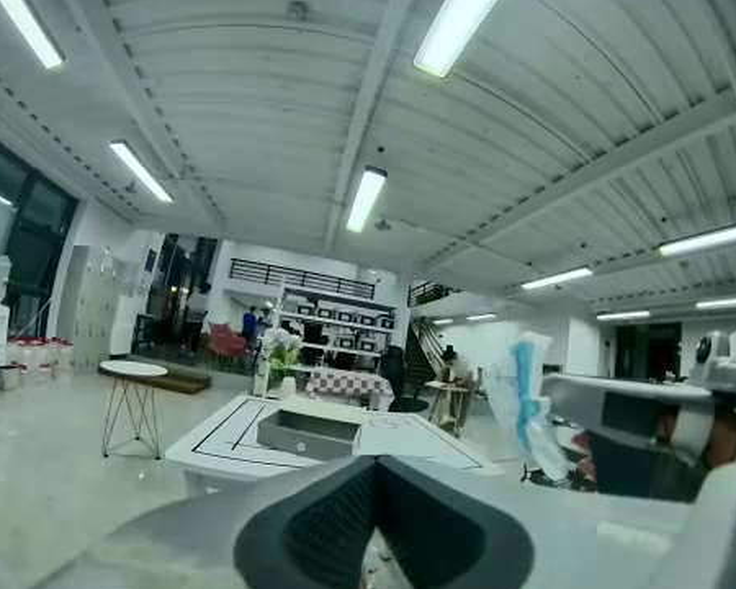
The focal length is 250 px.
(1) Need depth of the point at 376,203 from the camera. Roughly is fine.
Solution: Approx. 285 centimetres.
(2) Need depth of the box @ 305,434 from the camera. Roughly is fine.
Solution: Approx. 45 centimetres.
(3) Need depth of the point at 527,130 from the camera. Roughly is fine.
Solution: Approx. 148 centimetres.
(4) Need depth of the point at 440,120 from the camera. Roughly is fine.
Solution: Approx. 162 centimetres.
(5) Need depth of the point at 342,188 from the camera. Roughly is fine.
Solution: Approx. 240 centimetres.
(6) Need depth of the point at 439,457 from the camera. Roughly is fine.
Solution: Approx. 56 centimetres.
